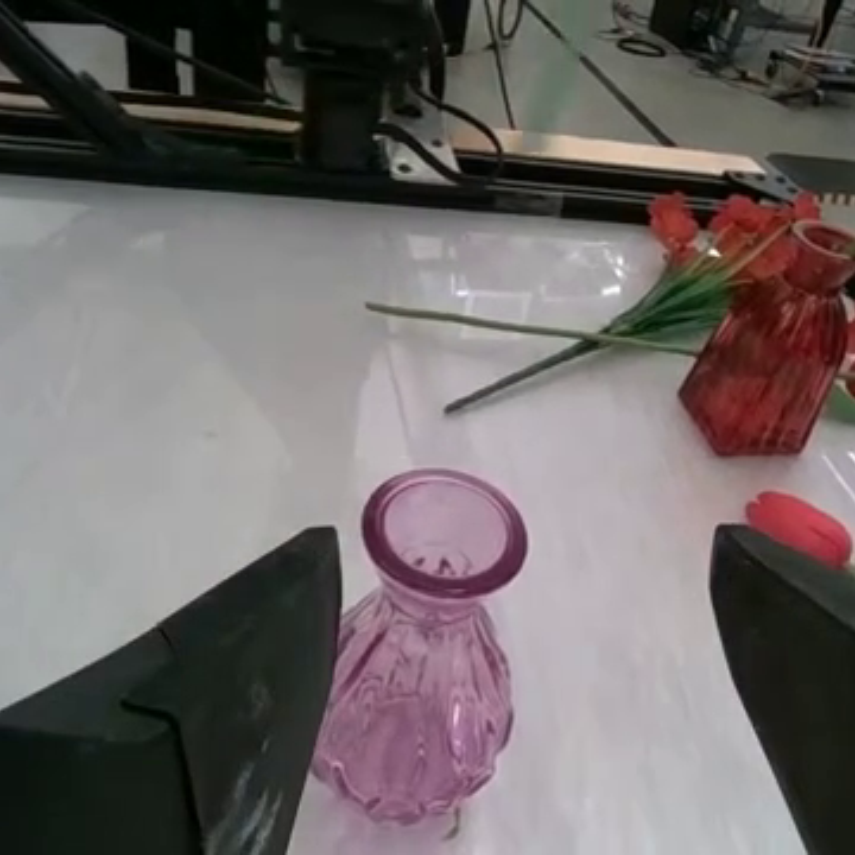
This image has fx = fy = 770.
If I want the fingers aimed exactly at the pink vase at (428, 642), how do I shift them without going forward?
In the plane normal to the approach direction, the tool must move to align with the pink vase at (428, 642) by 0.017 meters to the left and 0.057 meters down.
Lateral offset direction of the red vase at (777, 357) relative to the TCP: left or right?
Compared with the jaws, the red vase at (777, 357) is off to the right.
Along the approach vector, what's the offset from the TCP to the pink vase at (428, 642)?
Moving straight along its axis, the tool tip reaches the level of the pink vase at (428, 642) after 0.060 meters.
Estimate the camera's range to the red vase at (777, 357).
The red vase at (777, 357) lies at roughly 0.368 meters from the camera.
